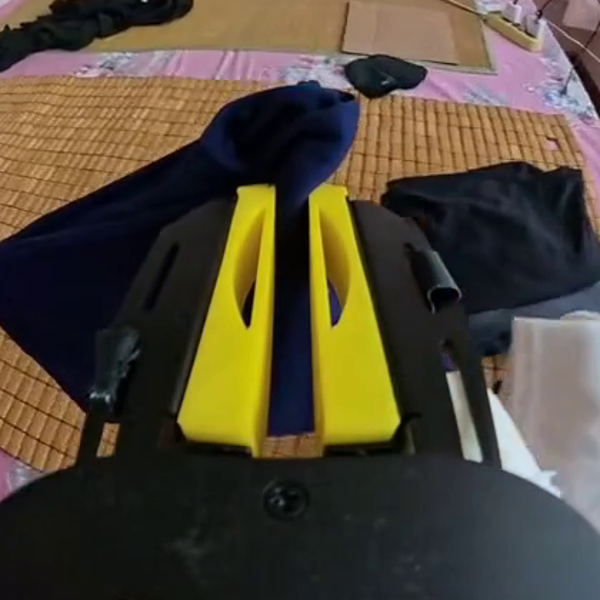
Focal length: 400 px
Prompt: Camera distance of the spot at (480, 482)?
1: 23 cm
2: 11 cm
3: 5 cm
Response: 3: 5 cm

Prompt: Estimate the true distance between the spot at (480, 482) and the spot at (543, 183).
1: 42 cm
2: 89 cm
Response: 1: 42 cm

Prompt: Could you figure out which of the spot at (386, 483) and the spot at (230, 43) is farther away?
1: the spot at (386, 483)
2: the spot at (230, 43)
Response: 2: the spot at (230, 43)

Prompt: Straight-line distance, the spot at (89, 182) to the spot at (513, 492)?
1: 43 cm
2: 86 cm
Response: 2: 86 cm

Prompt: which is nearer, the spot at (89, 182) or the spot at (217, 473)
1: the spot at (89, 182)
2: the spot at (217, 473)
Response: 2: the spot at (217, 473)

